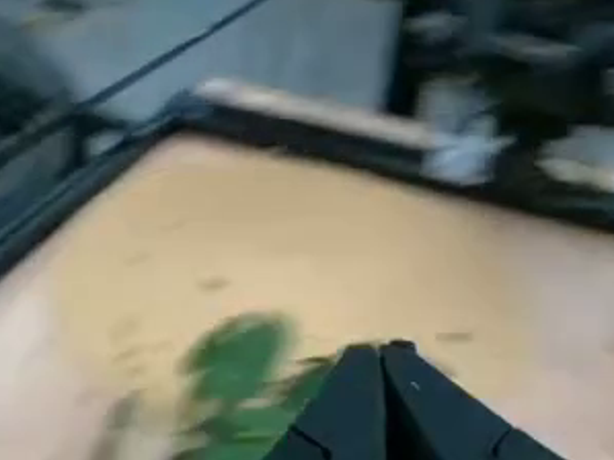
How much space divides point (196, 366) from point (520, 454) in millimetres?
249

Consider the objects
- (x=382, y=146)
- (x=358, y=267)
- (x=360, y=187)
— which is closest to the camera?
(x=358, y=267)

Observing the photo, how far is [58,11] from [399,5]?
10.941 feet

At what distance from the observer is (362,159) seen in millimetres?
694

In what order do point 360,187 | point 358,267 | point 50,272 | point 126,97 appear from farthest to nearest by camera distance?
1. point 126,97
2. point 360,187
3. point 358,267
4. point 50,272

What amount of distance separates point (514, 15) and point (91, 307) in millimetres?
357

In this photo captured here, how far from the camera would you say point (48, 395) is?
0.39 m

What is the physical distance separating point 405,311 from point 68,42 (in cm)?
337.0

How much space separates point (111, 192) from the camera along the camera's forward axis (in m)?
0.59

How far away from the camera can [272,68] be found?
3370 mm

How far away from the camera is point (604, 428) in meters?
0.42

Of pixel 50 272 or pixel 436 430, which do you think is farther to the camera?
pixel 50 272

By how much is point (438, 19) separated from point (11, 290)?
361mm

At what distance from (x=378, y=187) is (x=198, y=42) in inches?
126.43

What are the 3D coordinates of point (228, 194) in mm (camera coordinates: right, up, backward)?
(-72, 33, -613)

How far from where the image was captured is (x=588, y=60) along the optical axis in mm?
453

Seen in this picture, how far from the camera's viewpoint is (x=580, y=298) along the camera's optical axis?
0.55 meters

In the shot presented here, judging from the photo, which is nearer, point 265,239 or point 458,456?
point 458,456

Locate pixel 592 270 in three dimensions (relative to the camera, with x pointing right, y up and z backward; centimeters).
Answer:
(25.6, -3.6, -59.3)

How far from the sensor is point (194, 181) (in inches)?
24.64

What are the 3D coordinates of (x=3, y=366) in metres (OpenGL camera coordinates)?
(-0.185, -0.083, -0.400)

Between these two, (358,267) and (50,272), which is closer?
(50,272)

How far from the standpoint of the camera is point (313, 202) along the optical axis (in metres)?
0.62
